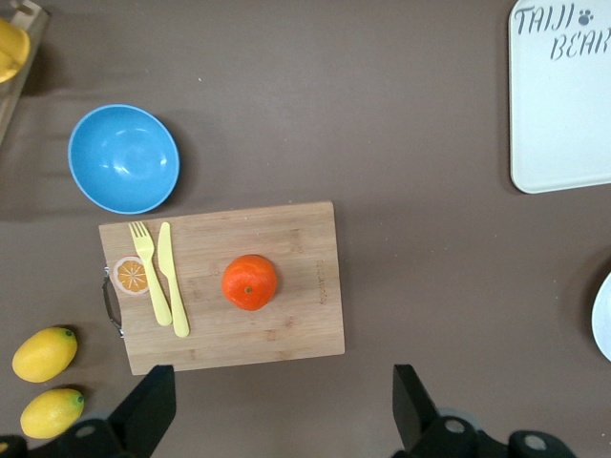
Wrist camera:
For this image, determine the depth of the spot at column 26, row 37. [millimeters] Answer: I'd estimate 412 mm.
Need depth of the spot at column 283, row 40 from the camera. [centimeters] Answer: I'd say 47.8 cm.
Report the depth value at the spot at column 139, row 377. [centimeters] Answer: Roughly 56.3 cm.
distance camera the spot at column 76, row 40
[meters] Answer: The depth is 0.466 m.
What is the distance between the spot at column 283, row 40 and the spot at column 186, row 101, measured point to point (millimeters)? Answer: I get 149 mm.
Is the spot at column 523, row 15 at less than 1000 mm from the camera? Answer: yep
